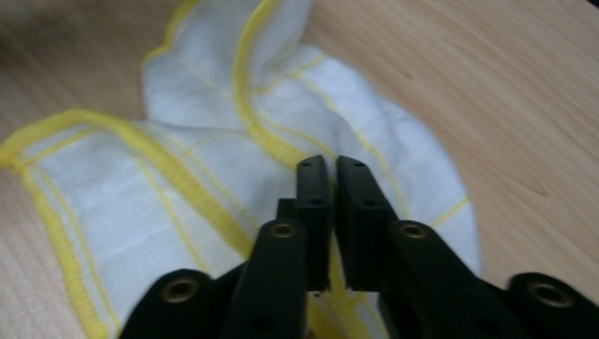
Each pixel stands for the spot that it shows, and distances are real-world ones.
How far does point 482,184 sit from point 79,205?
0.187 meters

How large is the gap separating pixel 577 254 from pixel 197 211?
0.612ft

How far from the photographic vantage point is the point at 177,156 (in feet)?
0.401

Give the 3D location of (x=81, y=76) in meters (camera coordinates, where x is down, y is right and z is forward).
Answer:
(-0.047, -0.112, 0.156)

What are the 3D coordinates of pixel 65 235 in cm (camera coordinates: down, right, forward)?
(2.3, -8.2, 10.7)

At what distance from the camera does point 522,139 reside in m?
0.182

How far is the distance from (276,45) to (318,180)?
0.323 ft

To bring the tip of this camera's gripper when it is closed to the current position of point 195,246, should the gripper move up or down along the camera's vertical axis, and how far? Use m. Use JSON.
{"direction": "down", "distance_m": 0.021}

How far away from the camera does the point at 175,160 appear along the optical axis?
12.1 cm

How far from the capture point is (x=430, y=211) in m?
0.138

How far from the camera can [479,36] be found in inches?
8.41

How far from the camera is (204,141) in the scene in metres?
0.128

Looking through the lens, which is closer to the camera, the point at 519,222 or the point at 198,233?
the point at 198,233

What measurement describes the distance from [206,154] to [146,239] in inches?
1.50

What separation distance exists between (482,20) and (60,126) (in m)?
0.267

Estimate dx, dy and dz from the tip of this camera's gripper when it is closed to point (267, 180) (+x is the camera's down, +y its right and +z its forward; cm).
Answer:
(-0.2, -2.1, 1.1)

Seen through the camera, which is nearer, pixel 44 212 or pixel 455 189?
pixel 44 212

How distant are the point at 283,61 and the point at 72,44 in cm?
11.3

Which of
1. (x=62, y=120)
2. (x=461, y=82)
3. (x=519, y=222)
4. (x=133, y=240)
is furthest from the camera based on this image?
(x=461, y=82)

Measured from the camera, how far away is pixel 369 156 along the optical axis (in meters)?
0.143

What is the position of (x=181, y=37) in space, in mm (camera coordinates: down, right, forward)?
(-71, -63, 165)

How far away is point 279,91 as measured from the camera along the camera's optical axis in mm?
155

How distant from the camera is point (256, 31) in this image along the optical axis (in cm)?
14.6

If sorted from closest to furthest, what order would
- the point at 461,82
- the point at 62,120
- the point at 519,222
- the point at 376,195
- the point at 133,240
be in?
the point at 376,195
the point at 133,240
the point at 62,120
the point at 519,222
the point at 461,82

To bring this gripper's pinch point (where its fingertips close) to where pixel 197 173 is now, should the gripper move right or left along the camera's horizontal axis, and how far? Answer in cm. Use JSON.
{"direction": "left", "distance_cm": 4.8}

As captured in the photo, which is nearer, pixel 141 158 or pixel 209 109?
pixel 141 158

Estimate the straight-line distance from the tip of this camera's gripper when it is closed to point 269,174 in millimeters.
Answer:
25
